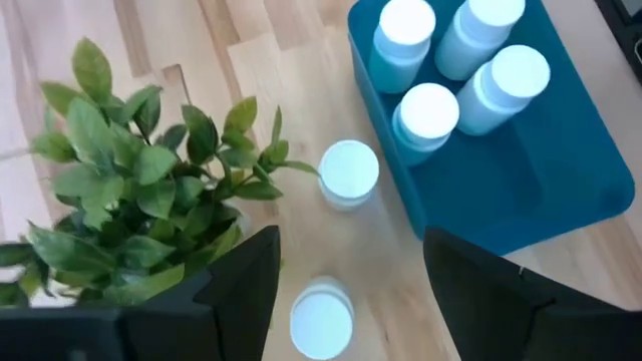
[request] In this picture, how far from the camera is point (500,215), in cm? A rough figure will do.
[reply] ~25 centimetres
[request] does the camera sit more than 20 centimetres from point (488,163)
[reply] Yes
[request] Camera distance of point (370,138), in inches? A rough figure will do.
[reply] ~11 inches
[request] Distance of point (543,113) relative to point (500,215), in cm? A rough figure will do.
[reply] ~8 centimetres
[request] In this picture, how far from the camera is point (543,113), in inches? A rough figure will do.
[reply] ~9 inches
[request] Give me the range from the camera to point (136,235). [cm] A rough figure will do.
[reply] ~14 centimetres
